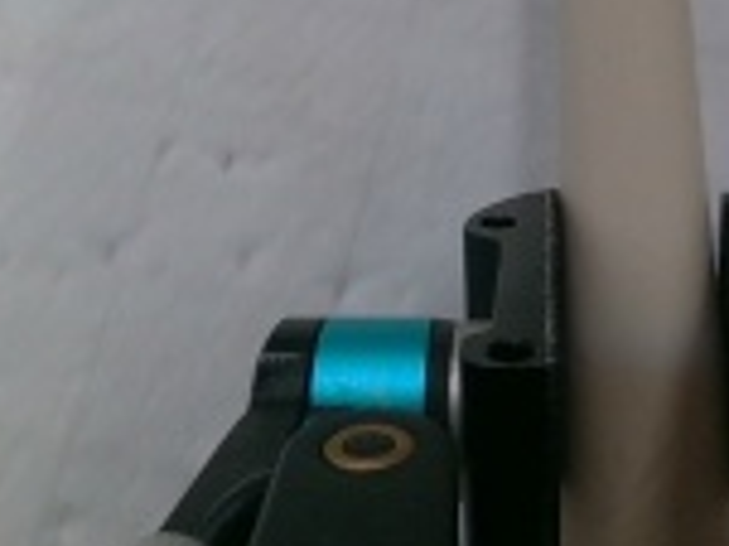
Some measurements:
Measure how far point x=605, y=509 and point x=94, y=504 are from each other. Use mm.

59 mm

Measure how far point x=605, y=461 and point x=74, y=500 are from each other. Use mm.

61 mm

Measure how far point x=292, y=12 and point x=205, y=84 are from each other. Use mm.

13 mm

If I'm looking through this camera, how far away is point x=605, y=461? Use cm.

8.1 cm

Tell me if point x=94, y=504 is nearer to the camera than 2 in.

no

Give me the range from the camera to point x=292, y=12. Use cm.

12.5 cm

